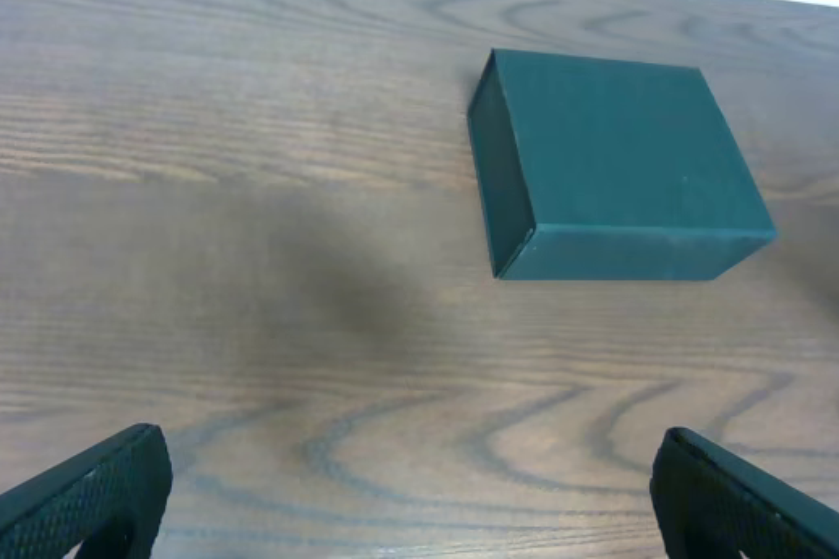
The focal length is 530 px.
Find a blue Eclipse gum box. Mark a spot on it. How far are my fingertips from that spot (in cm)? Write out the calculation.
Where the fingertips would meet: pixel (402, 454), depth ≈ 9.5 cm
Blue Eclipse gum box: pixel (617, 187), depth ≈ 38.9 cm
Ahead = object depth - fingertip depth = 38.9 - 9.5 = 29.4 cm
Right of the fingertips ≈ 15.7 cm
Down from the fingertips ≈ -9.4 cm
Straight-line distance = sqrt(ahead^2 + right^2 + down^2) = sqrt(29.4^2 + 15.7^2 + (-9.4)^2) = 34.6 cm
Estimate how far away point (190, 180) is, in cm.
42.2
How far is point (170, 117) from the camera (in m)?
0.446
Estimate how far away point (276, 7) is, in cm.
53.2
